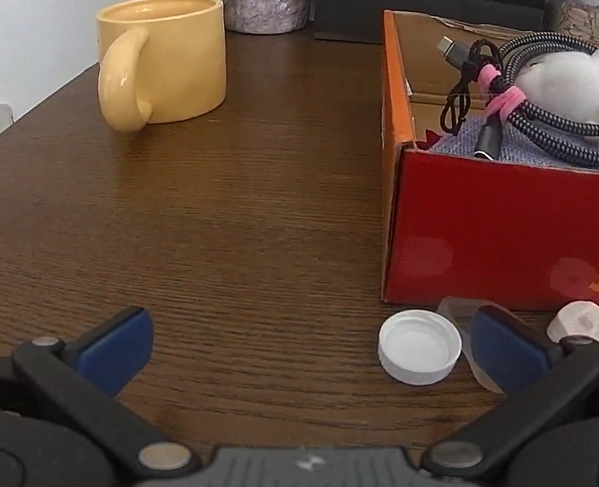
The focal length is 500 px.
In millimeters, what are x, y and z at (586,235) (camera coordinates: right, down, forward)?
(106, -1, 163)

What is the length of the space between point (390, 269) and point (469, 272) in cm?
3.0

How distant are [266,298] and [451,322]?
75mm

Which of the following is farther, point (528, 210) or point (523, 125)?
point (523, 125)

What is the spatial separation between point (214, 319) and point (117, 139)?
0.182 m

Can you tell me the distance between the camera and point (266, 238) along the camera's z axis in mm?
237

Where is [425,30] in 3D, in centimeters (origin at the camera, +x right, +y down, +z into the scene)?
(9.3, -15.5, 33.3)

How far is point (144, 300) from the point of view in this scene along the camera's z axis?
0.202m

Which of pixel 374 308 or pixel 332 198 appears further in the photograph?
pixel 332 198

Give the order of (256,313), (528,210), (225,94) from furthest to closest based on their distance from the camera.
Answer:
(225,94) > (256,313) > (528,210)

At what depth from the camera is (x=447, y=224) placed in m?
0.169

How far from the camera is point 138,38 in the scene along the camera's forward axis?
0.281m

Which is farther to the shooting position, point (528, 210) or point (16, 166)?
point (16, 166)

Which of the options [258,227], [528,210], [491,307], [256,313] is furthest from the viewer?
[258,227]

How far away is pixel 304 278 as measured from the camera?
0.702ft

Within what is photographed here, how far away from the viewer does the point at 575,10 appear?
0.443 metres

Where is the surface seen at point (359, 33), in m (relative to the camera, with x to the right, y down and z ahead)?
(0.065, -0.229, 0.508)

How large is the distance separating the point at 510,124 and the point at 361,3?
13.63 inches

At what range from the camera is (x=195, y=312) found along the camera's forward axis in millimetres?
197

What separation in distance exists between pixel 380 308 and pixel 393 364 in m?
0.036

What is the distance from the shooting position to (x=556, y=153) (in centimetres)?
19.9

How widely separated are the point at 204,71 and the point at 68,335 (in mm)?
217

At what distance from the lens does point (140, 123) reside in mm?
307
